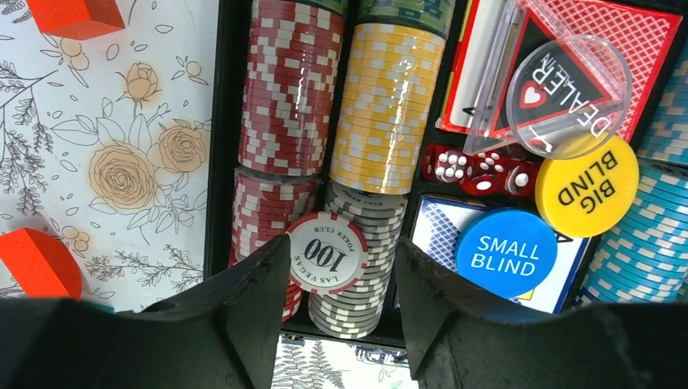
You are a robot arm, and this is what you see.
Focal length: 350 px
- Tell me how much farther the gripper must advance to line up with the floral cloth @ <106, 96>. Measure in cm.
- ~8.1 cm.
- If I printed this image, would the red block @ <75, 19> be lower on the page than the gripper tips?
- No.
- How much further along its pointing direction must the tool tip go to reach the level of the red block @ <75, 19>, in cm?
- ~7.8 cm.
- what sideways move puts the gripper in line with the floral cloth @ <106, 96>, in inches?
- Left: 5.0 in.
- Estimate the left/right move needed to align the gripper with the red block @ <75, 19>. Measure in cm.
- Left: 11.8 cm.
